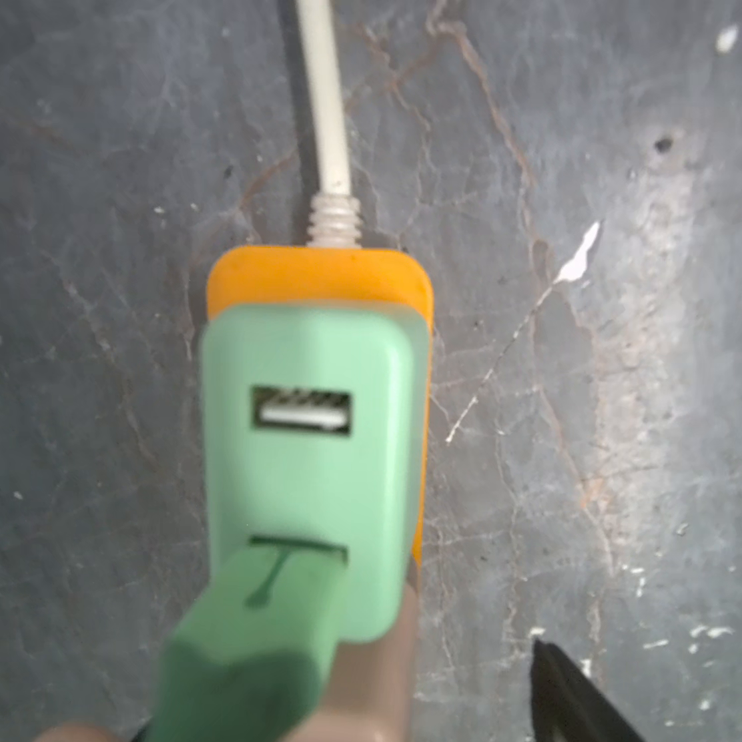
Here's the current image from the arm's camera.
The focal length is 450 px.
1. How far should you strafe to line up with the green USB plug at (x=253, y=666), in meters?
0.011 left
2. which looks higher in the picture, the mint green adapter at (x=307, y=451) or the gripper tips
The mint green adapter at (x=307, y=451)
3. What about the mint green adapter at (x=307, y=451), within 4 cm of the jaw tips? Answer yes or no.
No
